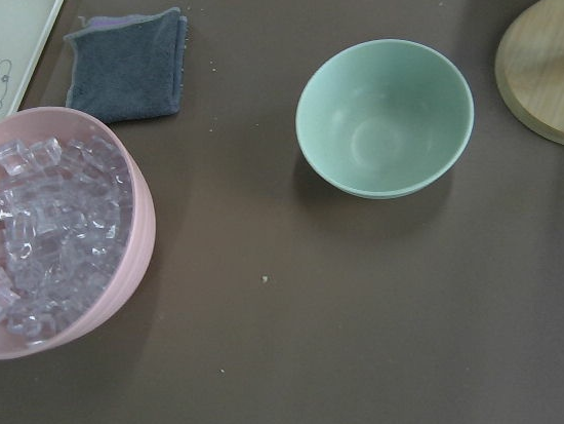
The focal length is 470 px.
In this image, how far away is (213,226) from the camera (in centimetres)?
43.1

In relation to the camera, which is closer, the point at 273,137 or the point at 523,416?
the point at 523,416

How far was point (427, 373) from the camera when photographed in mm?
356

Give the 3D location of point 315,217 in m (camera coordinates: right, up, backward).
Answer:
(0.029, -0.004, -0.411)

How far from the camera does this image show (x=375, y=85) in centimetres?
40.5

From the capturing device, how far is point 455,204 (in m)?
0.386

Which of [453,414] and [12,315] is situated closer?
[453,414]

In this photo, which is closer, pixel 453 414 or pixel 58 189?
pixel 453 414

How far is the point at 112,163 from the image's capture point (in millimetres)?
393

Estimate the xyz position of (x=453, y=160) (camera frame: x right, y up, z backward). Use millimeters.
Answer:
(124, 37, -340)

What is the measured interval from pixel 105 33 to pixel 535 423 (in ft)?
1.756

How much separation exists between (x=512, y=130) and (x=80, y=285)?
37.3cm

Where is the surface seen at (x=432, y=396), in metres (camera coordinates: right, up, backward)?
(0.111, -0.137, -0.351)

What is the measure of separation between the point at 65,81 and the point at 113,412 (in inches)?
13.63

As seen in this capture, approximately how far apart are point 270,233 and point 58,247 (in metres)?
0.176

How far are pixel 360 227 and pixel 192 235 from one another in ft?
0.499

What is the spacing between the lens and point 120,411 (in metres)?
0.404

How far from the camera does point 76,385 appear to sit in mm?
419

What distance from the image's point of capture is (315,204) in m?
0.415

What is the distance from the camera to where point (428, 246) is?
0.382 meters

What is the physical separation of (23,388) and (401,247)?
0.356 meters

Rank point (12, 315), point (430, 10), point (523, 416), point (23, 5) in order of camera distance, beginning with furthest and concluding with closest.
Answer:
1. point (23, 5)
2. point (430, 10)
3. point (12, 315)
4. point (523, 416)

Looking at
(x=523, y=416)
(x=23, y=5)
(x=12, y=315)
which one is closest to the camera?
(x=523, y=416)
